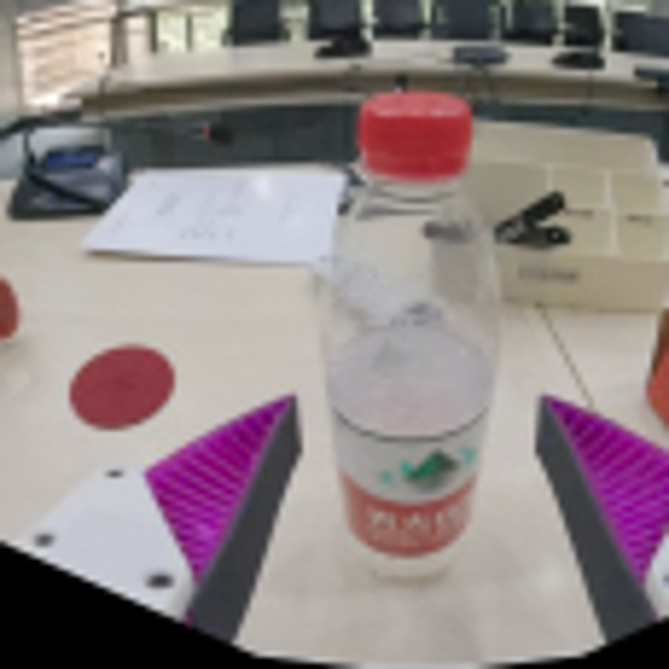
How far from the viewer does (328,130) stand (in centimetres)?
187.5

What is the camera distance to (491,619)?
0.721 feet

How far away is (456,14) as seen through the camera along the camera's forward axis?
3.962m

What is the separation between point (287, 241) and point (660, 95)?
168.7cm

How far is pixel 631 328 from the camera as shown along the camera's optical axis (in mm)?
384

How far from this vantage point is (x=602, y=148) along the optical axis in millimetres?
459

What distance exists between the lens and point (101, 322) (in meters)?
0.438

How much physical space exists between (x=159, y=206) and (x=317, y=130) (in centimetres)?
142.0

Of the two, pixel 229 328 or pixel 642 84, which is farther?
pixel 642 84

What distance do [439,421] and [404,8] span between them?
487.2 centimetres

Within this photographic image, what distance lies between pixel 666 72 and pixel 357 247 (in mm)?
1962

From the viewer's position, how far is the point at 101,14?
12.900 feet

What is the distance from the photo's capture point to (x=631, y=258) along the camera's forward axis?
0.373 metres

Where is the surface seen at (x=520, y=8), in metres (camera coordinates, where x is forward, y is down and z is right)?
(4.024, -3.178, 1.787)

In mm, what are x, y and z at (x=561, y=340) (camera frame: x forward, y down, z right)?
(387, 11, 182)

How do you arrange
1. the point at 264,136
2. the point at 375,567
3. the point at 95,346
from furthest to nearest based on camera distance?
the point at 264,136 > the point at 95,346 > the point at 375,567

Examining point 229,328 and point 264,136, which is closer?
point 229,328

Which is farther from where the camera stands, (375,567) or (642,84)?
(642,84)

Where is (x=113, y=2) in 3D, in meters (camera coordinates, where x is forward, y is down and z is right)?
(3.882, -3.024, -2.372)

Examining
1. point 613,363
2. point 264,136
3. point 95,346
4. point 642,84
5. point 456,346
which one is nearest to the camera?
point 456,346

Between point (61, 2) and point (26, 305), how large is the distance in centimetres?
520.1

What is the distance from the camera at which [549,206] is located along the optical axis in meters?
0.357

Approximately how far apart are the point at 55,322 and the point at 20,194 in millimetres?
339
